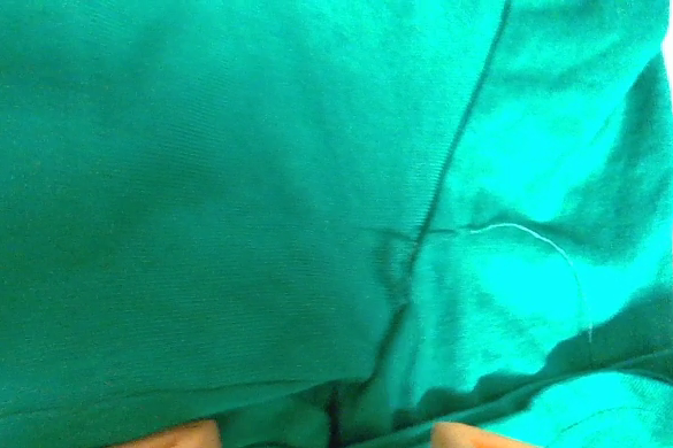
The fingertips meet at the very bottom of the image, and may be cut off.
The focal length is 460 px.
[request] State the up/down offset of the green cloth at (182, 207) from the gripper's pointing line in the gripper frame. Measure in cm. Format: JSON Count up as positive.
[reply] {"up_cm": 4.3}
[request] How much reach is still needed along the approach axis to get level with the green cloth at (182, 207) (cm)? Format: JSON
[reply] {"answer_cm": 2.3}
[request] Relative to the hand, does the green cloth at (182, 207) fall on the left or right? Format: JSON
[reply] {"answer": "left"}
